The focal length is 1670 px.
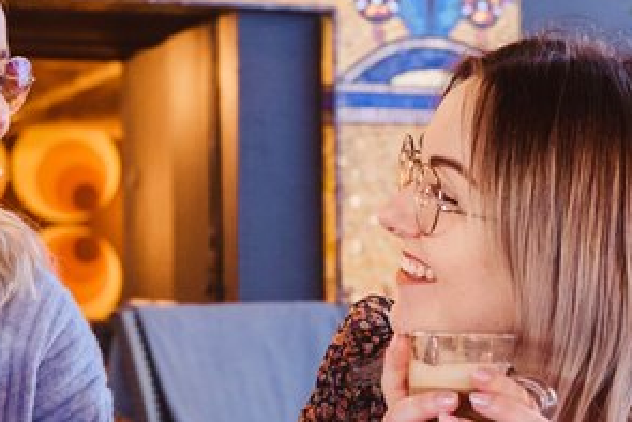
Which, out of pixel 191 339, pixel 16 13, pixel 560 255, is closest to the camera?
pixel 560 255

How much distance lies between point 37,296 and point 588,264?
0.72 meters

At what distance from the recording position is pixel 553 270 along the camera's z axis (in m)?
1.60

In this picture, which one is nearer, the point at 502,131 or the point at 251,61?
the point at 502,131

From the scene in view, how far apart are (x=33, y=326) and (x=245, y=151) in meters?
4.52

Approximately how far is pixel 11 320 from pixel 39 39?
464 centimetres

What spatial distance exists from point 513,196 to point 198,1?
16.0 feet

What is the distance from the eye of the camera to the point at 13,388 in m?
1.92

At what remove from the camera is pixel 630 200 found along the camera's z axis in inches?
63.2

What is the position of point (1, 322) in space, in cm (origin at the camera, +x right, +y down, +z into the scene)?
(-37, 13, 195)

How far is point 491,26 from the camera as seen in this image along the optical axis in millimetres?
6920

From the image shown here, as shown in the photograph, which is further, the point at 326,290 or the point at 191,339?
the point at 326,290

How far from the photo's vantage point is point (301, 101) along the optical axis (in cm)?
661

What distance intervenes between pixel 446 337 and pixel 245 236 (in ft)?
16.5

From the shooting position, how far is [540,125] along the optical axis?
5.32 feet

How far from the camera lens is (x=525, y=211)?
5.23 feet

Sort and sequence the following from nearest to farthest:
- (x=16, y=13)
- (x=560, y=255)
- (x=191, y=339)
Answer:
1. (x=560, y=255)
2. (x=191, y=339)
3. (x=16, y=13)

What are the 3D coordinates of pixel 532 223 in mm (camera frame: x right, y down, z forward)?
(204, 13, 1595)

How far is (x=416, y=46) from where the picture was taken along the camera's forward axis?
6.76 m

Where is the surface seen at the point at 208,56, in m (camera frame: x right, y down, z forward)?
(-0.42, -0.61, 6.60)

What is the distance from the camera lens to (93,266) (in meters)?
6.66

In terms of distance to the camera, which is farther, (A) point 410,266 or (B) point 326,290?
(B) point 326,290

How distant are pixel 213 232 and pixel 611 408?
4903 millimetres
